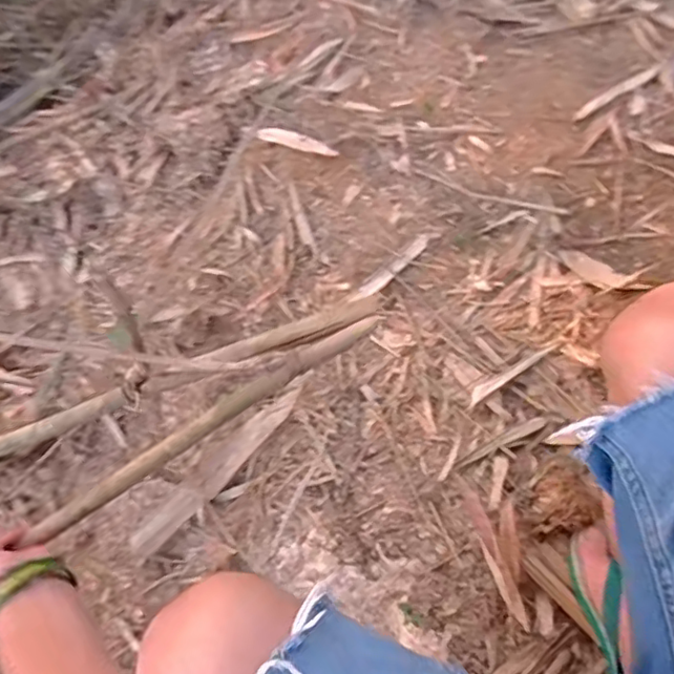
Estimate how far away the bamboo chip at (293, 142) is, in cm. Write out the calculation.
Opposite edges: (257, 131), (339, 154)
Actual span ≈ 14.8 cm
Span in the image = √((339 − 257)² + (154 − 131)²) = 85 px
Focal length ≈ 620 px
Depth = focal length × actual span ÷ span in the image = 620 × 14.8 ÷ 85 = 108.0 cm
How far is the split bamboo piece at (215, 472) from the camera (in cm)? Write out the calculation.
Opposite edges: (302, 382), (142, 561)
Actual span ≈ 31.3 cm
Span in the image = √((302 − 142)² + (561 − 382)²) = 240 px
Depth = focal length × actual span ÷ span in the image = 620 × 31.3 ÷ 240 = 80.9 cm
